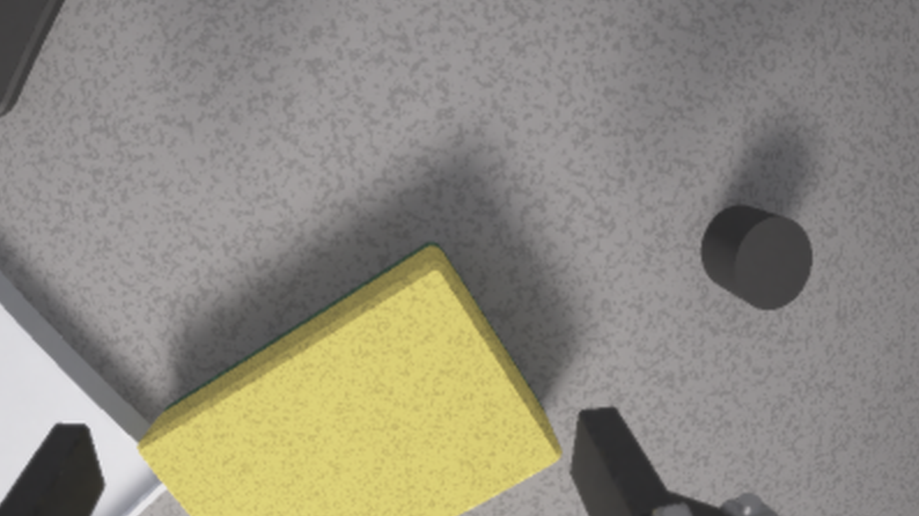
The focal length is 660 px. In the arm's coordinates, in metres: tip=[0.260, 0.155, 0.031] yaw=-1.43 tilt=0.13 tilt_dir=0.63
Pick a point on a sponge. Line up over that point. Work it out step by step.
Sponge: pixel (353, 429)
Going straight down, the gripper lands at: (346, 387)
Offset right in the image ~ 0.001 m
Offset up in the image ~ -0.012 m
Image right, in the arm's axes = (cos(yaw), sin(yaw)) = (cos(-1.43), sin(-1.43)) = (0.140, -0.990)
Image up, in the arm's axes = (-sin(yaw), cos(yaw)) = (0.990, 0.140)
Move = offset right * image right + offset up * image up = 0.001 * (0.140, -0.990) + (-0.012) * (0.990, 0.140) = (-0.012, -0.003) m
Target = tip + move = (0.260, 0.155) + (-0.012, -0.003) = (0.248, 0.152) m
Distance to move = sqrt((-0.012)**2 + (-0.003)**2) = 0.012 m
Lined up to begin with (within 0.02 m)? 0.012 < 0.02, so yes
